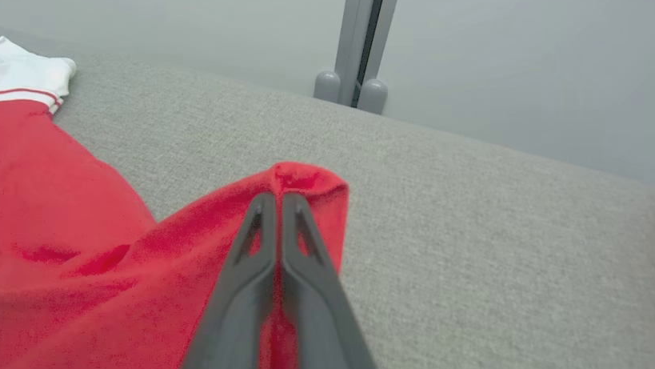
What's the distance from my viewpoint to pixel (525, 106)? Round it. ~54 cm
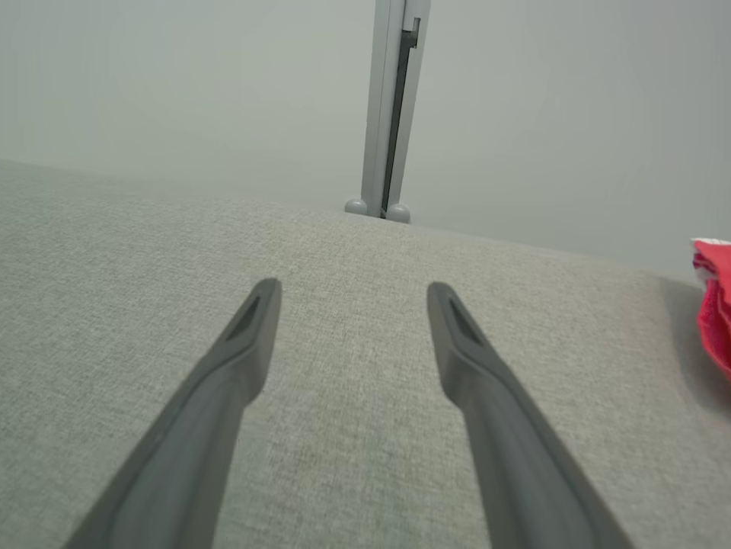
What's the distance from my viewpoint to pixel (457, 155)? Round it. ~53 cm
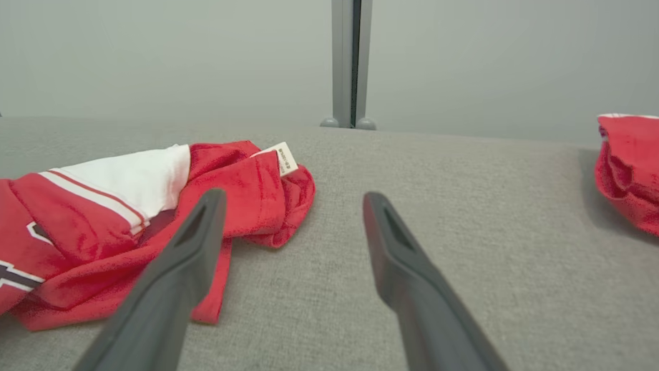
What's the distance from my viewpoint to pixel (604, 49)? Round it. ~54 cm
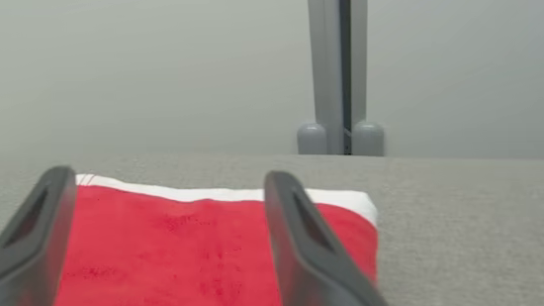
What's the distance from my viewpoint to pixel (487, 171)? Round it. ~35 cm
